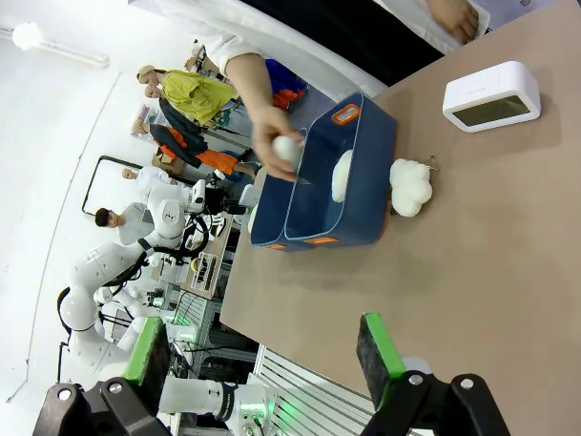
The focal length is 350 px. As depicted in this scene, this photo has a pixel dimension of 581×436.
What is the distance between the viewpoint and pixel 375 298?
0.539 meters

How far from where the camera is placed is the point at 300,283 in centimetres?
77.4

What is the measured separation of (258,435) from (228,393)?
0.164 m

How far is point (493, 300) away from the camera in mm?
348

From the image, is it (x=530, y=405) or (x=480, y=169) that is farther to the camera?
(x=480, y=169)

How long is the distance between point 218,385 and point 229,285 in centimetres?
37.2

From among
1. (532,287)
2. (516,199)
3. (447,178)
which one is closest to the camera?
(532,287)

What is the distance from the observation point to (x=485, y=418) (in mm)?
71

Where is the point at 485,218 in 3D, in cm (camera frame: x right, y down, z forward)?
(25.1, -0.1, 39.7)

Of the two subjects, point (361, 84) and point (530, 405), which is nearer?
point (530, 405)

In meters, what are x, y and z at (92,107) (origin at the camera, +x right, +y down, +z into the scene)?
(-2.928, -1.655, 4.349)

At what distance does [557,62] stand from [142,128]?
204.10 inches

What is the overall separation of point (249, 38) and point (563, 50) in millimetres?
647

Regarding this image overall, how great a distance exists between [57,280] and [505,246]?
15.925 feet

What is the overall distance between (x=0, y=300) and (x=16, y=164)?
1863 millimetres

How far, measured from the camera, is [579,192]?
281mm

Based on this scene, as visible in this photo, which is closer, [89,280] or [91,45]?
[89,280]

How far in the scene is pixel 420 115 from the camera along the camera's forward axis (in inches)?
22.67

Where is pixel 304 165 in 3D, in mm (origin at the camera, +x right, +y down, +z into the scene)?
(31, -112, 733)

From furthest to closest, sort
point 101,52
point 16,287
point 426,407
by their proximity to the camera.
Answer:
point 101,52, point 16,287, point 426,407

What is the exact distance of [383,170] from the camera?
1.918ft

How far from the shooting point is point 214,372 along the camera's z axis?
235.8 cm

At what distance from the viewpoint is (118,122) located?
4575mm
